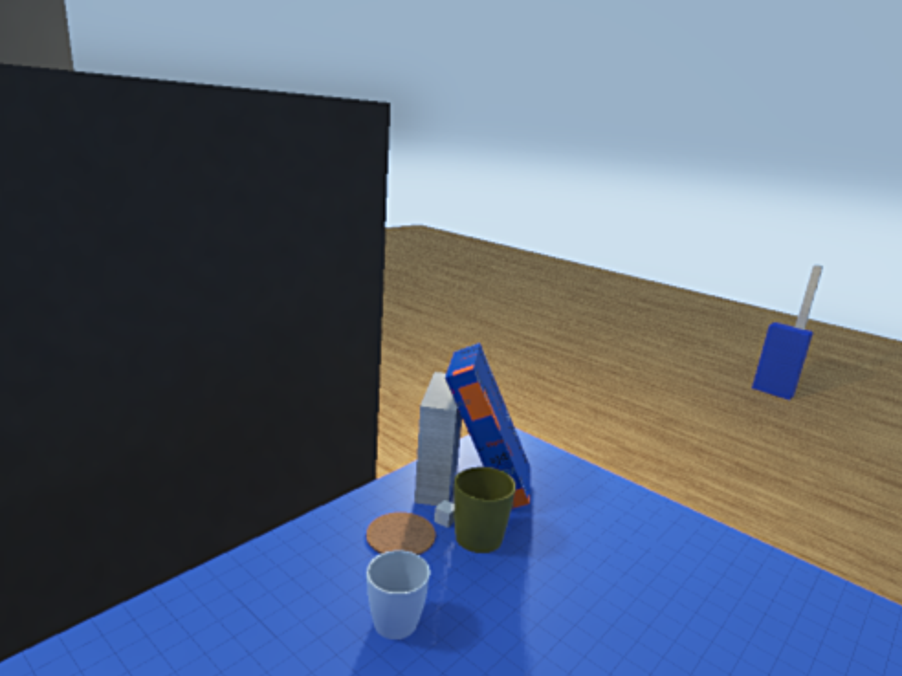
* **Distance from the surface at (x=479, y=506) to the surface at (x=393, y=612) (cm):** 19 centimeters
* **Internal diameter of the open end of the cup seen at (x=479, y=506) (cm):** 8 centimeters
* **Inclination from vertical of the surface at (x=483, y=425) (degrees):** 0 degrees
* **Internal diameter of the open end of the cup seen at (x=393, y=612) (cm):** 7 centimeters
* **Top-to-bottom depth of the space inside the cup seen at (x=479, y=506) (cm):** 9 centimeters
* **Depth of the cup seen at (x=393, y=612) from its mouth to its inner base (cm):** 7 centimeters
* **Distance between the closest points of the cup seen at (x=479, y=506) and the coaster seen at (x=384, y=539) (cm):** 3 centimeters
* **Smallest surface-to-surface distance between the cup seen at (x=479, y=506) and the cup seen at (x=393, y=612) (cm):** 12 centimeters
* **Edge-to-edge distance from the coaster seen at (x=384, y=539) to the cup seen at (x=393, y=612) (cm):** 8 centimeters
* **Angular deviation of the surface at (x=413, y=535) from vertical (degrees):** 90 degrees
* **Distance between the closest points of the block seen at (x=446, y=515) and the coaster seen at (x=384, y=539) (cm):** 1 centimeter
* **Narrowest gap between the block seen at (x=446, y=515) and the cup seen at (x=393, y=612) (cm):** 16 centimeters
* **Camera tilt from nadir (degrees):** 70 degrees
